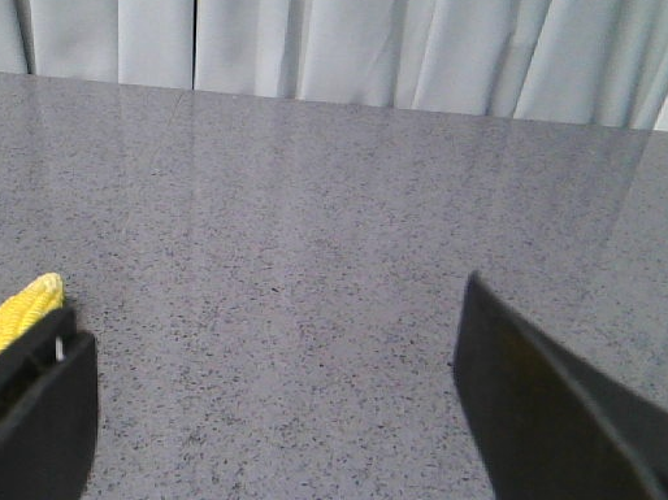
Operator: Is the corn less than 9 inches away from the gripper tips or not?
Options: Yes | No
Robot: No
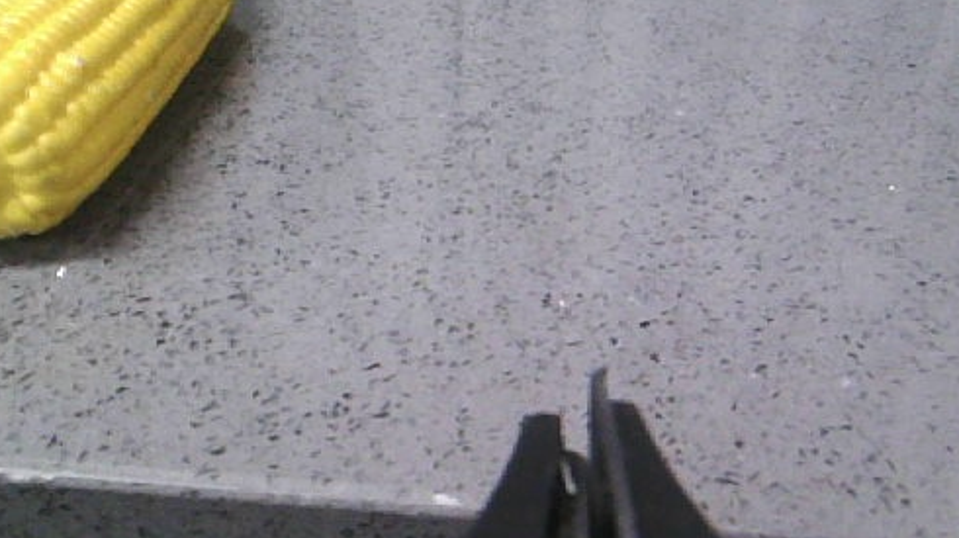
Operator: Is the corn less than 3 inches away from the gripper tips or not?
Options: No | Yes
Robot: No
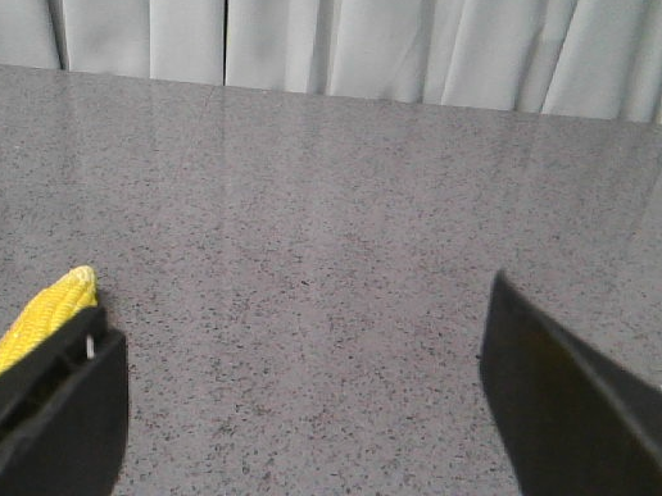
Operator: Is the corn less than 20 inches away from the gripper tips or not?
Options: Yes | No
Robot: Yes
